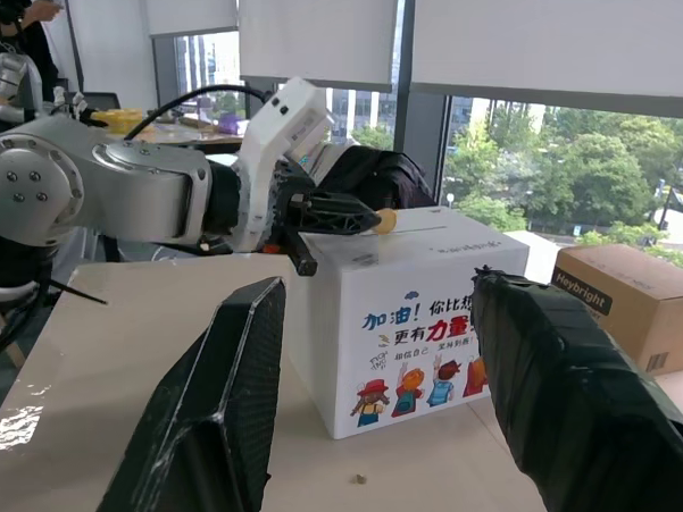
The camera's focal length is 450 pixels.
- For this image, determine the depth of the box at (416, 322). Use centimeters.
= 31.9
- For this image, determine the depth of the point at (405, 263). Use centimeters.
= 29.8
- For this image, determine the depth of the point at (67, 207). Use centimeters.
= 23.4
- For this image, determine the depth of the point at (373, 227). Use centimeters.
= 32.5
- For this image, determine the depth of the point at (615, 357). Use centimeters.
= 6.4
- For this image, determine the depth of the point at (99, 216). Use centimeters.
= 24.3
